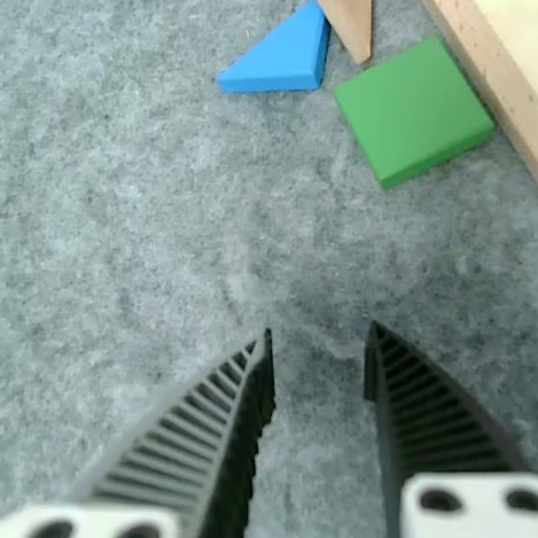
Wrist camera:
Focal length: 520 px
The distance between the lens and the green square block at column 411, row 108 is 14 cm.
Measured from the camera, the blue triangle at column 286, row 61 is 16 cm away.
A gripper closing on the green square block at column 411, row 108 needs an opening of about 3 cm.
